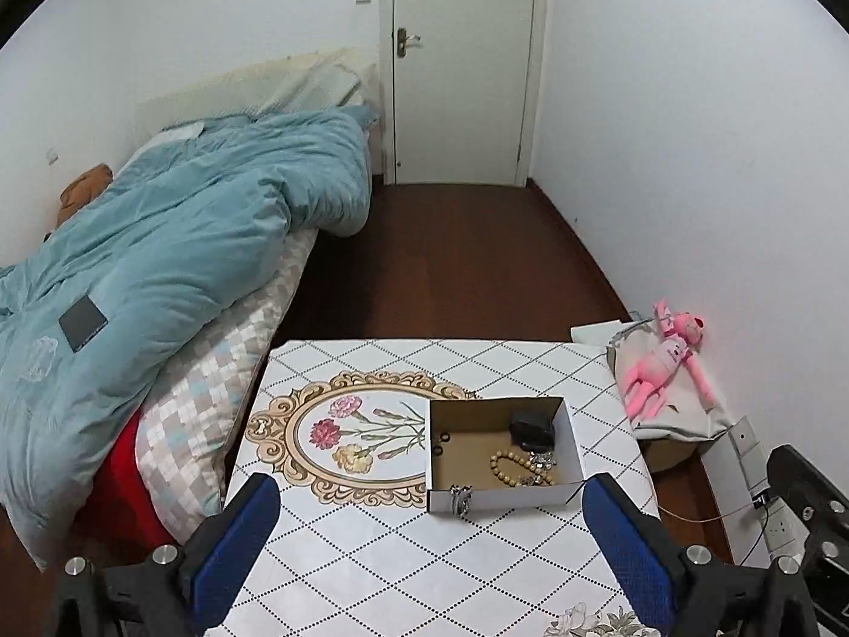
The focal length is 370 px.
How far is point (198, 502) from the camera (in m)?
0.42
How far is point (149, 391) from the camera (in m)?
0.46
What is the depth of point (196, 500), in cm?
41.6
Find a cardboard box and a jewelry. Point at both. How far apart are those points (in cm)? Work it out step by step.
Cardboard box: at (478, 424), depth ≈ 48.5 cm
Jewelry: at (521, 459), depth ≈ 46.3 cm
Offset across the image ≈ 7.1 cm
Depth offset = 48.5 - 46.3 = 2.2 cm
Straight-line distance = √(offset across the image² + depth offset²) = √(7.1² + 2.2²) = 7.4 cm
